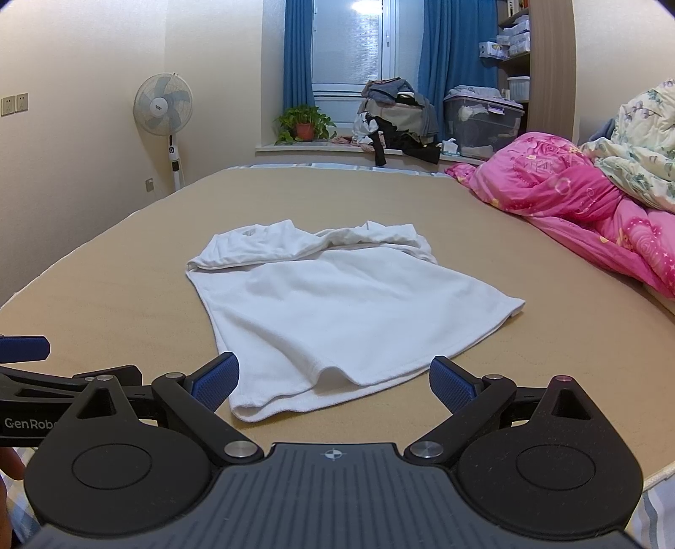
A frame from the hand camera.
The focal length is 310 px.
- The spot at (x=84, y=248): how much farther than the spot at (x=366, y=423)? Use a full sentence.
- The front-to-back separation from the spot at (x=366, y=423) back to the spot at (x=84, y=248) is 361 mm.
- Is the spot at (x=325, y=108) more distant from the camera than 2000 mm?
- yes
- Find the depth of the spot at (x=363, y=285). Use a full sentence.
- The distance between the camera and the spot at (x=363, y=285) comes out to 499 mm.
